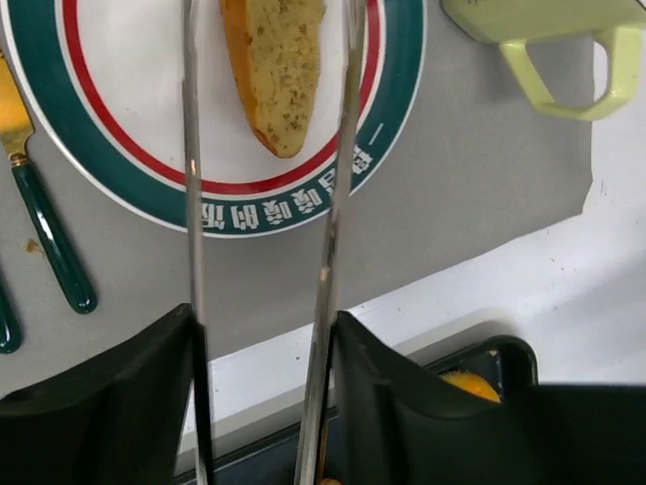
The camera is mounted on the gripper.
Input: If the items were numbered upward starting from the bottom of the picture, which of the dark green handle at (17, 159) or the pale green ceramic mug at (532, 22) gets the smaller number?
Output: The dark green handle.
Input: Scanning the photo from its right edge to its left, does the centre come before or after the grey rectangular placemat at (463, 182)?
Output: After.
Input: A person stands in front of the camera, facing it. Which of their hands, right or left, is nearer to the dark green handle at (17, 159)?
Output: Right.
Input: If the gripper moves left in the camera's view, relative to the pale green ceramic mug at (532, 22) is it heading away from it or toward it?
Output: Away from it.
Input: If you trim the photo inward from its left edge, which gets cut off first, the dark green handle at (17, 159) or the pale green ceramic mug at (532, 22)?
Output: The dark green handle.
